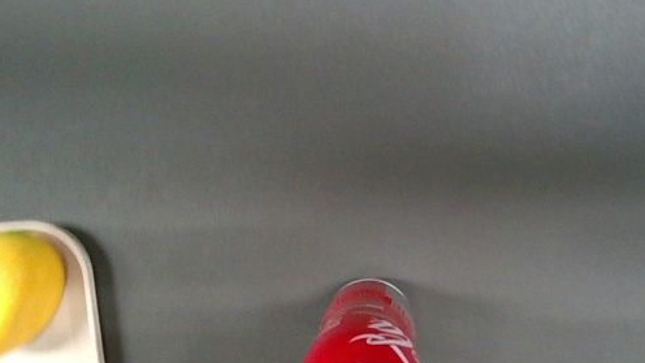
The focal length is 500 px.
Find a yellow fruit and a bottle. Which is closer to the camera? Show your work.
Yellow fruit: at (9, 273), depth: about 26.8 cm
Bottle: at (362, 350), depth: about 17.9 cm
Comparison: 17.9 < 26.8
Closer: bottle
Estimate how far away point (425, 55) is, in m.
0.295
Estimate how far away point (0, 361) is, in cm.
31.9
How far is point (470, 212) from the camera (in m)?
0.304
